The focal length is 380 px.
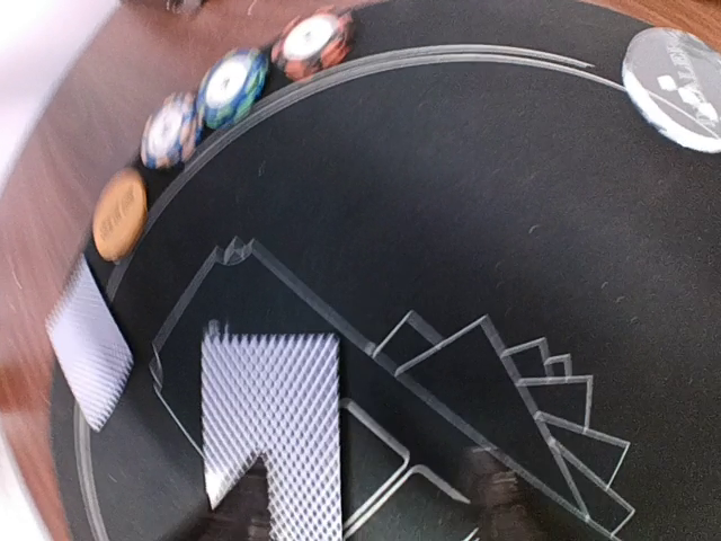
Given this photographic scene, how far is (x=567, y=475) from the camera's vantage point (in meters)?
0.102

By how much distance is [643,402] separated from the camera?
0.324 ft

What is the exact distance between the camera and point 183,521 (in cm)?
14.1

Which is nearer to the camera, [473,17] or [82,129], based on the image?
[473,17]

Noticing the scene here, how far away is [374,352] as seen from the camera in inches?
5.20

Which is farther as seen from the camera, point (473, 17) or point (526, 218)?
point (473, 17)

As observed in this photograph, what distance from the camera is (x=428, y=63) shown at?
15.2 cm

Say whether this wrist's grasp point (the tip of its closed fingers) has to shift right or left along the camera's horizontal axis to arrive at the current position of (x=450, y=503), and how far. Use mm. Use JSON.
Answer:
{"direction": "right", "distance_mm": 27}

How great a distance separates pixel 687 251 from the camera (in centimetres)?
10.3

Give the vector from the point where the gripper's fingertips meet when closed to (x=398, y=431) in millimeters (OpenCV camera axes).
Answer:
(9, 2, 31)

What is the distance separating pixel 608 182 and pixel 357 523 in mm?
155

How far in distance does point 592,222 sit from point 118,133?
288 millimetres

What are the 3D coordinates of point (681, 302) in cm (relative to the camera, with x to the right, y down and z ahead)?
(10.9, 1.2, 10.1)

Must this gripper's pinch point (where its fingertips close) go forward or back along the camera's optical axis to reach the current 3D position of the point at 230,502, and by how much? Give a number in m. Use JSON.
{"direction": "back", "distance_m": 0.023}

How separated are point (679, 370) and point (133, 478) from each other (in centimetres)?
24.9

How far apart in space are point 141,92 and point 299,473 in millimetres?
266

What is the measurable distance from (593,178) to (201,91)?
19.3cm

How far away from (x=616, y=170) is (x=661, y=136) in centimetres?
2.9

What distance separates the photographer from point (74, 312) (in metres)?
0.191

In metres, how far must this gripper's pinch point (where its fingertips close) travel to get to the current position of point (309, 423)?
0.047

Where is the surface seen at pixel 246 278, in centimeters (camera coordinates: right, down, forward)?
(-5.0, 0.5, 15.6)

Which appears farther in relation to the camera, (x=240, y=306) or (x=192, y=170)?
(x=192, y=170)

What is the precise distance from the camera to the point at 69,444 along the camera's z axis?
176mm

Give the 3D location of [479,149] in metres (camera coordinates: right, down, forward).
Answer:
(0.043, -0.045, 0.136)

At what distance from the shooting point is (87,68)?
0.284 m

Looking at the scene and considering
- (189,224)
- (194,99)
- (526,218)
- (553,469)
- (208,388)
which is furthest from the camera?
(194,99)

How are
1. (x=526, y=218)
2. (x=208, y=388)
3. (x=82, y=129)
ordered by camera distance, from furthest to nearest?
(x=82, y=129)
(x=208, y=388)
(x=526, y=218)
